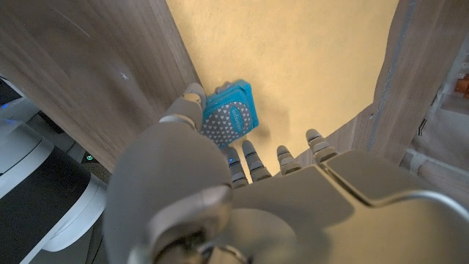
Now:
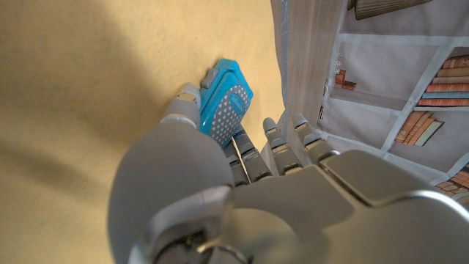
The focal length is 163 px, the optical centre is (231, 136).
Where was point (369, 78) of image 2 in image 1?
out of view
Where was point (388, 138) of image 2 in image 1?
out of view
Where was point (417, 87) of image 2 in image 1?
out of view
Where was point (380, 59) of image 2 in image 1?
out of view
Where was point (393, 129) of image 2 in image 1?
out of view
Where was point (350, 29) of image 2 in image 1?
out of view
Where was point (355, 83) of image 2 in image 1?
out of view
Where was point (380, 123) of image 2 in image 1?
out of view
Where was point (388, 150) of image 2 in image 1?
out of view
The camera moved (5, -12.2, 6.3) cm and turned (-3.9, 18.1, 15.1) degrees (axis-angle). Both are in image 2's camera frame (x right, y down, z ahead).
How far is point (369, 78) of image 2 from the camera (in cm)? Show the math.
Match in image 1: out of view, so can't triangulate
Estimated depth ≈ 44.5 cm
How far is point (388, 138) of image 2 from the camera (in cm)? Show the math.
Match in image 1: out of view, so can't triangulate
Estimated depth ≈ 52.9 cm
